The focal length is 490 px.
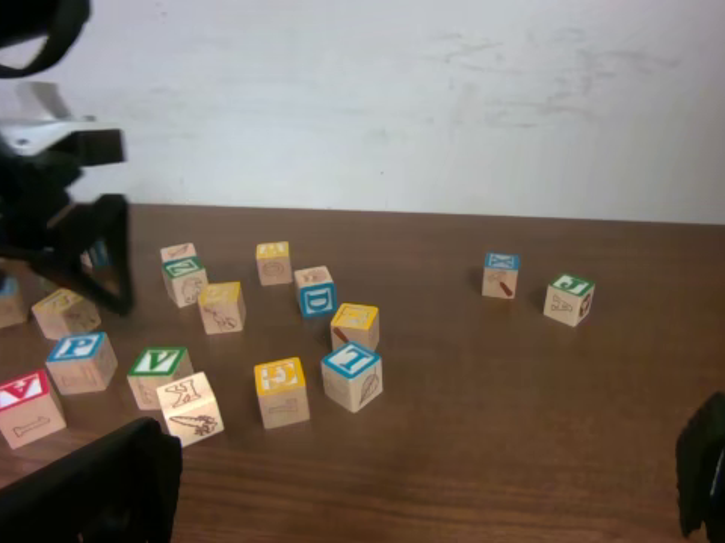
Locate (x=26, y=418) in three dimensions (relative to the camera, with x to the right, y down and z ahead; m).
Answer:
(-0.210, 0.092, 0.325)

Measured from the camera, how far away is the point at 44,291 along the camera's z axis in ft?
1.642

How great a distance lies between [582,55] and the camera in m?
0.512

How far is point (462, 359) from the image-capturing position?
373 millimetres

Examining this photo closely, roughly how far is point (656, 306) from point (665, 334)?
4.3 cm

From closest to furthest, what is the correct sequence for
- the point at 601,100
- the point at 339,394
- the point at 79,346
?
the point at 339,394
the point at 79,346
the point at 601,100

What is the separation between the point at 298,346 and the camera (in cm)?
40.2

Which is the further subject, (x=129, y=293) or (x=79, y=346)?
(x=79, y=346)

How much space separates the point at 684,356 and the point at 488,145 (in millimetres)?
325

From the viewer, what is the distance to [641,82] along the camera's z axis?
513 mm

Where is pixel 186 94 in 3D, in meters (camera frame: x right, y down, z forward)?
(-0.213, -0.217, 0.616)

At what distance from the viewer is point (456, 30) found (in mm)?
527

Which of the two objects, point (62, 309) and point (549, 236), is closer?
point (62, 309)

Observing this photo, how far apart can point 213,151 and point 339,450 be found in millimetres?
466

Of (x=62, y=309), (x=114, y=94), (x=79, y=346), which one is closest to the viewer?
(x=79, y=346)

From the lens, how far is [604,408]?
32.0 centimetres

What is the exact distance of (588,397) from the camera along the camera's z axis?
329mm

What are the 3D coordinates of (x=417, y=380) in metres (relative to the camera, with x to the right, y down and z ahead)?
(0.041, 0.080, 0.356)

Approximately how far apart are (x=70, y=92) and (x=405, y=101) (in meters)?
0.421

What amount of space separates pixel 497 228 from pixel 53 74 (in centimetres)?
57.7

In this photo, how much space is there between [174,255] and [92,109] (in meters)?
0.297

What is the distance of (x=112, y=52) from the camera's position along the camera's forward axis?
0.607 meters

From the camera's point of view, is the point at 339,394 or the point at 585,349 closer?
the point at 339,394
